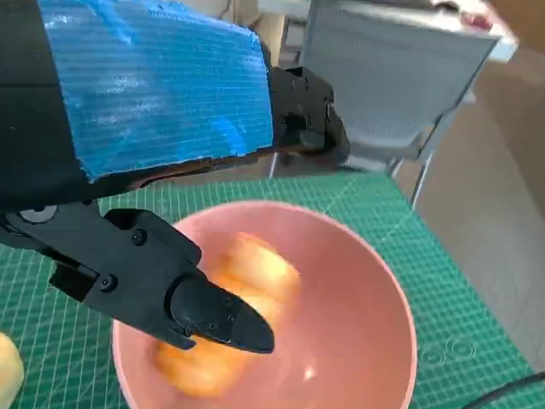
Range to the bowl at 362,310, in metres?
0.277 metres
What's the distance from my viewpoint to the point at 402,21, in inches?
28.6 inches
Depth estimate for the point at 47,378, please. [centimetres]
26.4 centimetres
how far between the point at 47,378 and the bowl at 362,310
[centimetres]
25.5 centimetres
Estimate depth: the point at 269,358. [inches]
11.3 inches
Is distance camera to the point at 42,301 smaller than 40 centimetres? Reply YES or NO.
YES
